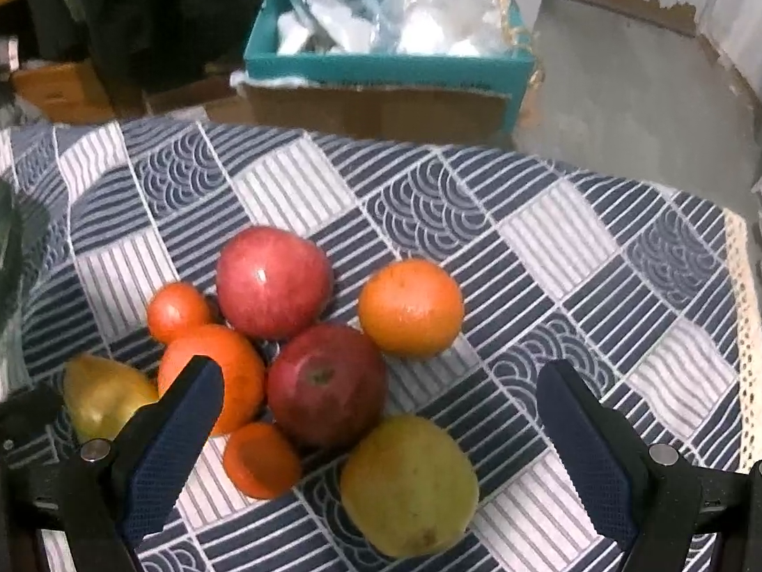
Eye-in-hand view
If my eyes are on the small orange at pixel x=411, y=305 and I'm where the camera is, should I glance left or right to spot the large orange at pixel x=244, y=371?
a: right
b: left
b
If the arms must not cross, with one working from the image's left and the other from its right, which object goes to the left arm, the large orange at pixel x=244, y=371 or the small orange at pixel x=411, y=305?
a: the small orange
b: the large orange
b
